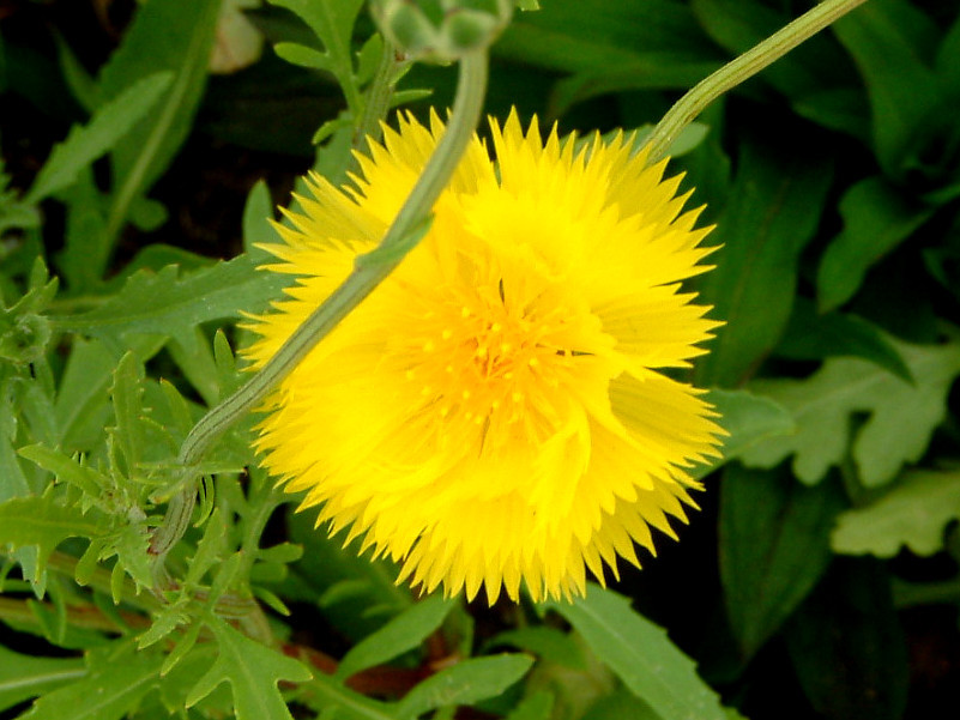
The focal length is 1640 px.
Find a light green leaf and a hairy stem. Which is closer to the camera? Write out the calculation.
Light green leaf: at (177, 303), depth ≈ 25.0 cm
Hairy stem: at (337, 300), depth ≈ 16.6 cm
Compare the depths: 16.6 < 25.0
Closer: hairy stem
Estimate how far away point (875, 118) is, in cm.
30.6
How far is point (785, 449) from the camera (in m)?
0.318
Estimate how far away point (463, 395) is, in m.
0.219
